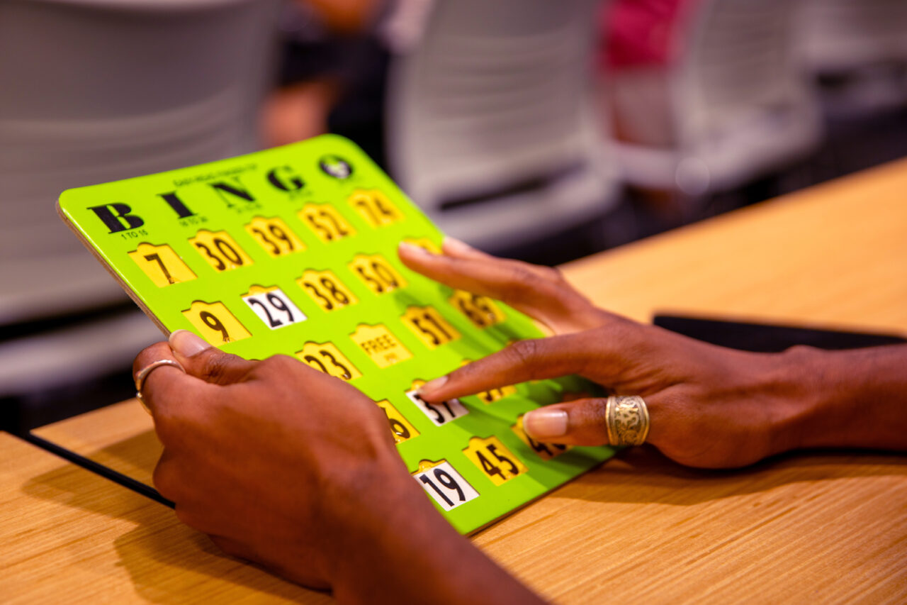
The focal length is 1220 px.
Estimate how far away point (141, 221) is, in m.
0.46
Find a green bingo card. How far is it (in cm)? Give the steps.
Position in the image: (331, 303)
Edge pixels: (118, 181), (580, 472)
Size in pixels = sqrt((580 - 118)^2 + (472 - 181)^2) = 546 px
Real size ≈ 21.5 cm
Depth = focal length * real size / size in pixels = 1220 * 21.5 / 546 = 48.0 cm
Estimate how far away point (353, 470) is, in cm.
40.6
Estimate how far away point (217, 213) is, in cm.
48.2
